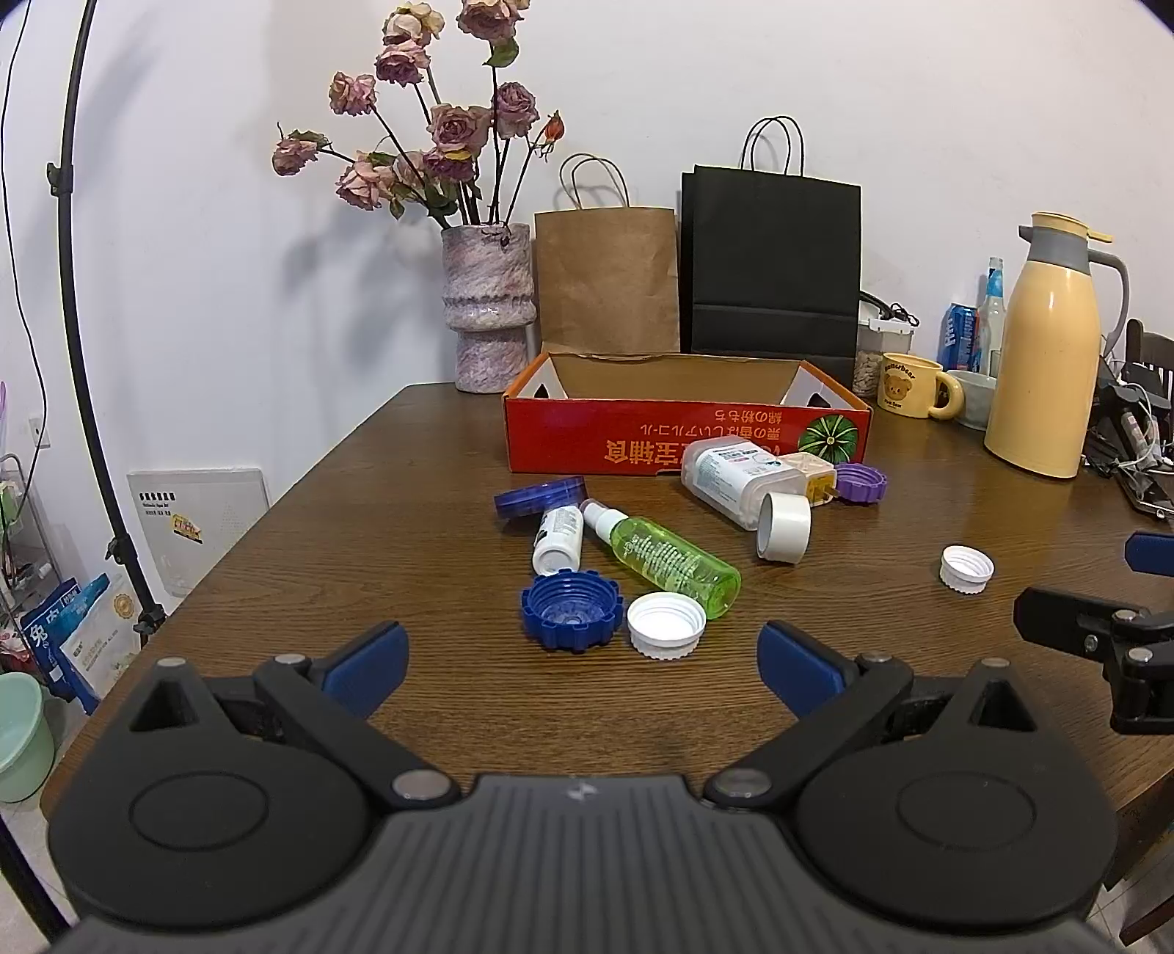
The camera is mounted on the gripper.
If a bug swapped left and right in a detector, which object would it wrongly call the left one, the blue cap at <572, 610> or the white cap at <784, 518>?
the white cap
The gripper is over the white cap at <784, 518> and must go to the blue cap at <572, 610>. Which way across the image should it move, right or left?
left
